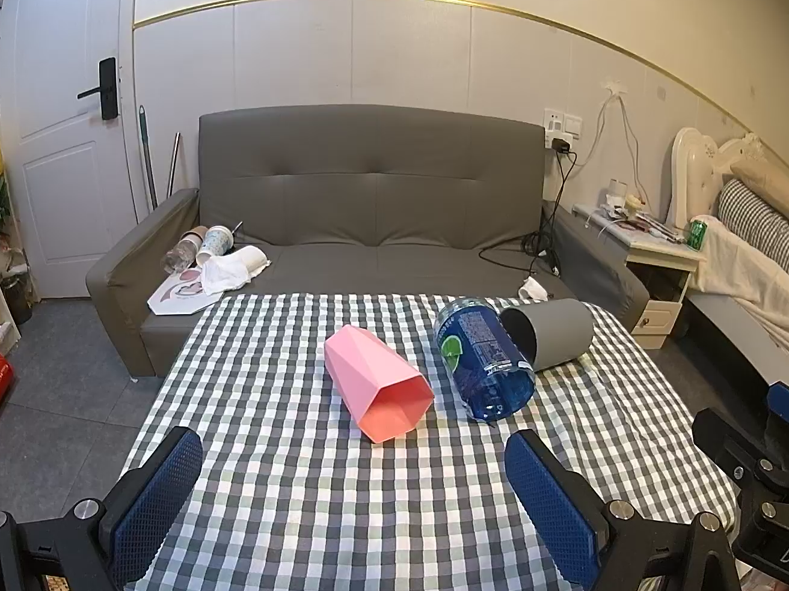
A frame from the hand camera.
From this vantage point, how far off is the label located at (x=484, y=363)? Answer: 28.2cm
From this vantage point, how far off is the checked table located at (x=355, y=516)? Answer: 23.5cm
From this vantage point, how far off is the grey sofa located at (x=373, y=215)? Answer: 113.1cm
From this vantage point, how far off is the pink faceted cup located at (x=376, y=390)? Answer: 26.1cm
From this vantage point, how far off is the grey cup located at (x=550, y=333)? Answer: 32.7cm
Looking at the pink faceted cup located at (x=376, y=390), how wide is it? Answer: 5.8cm
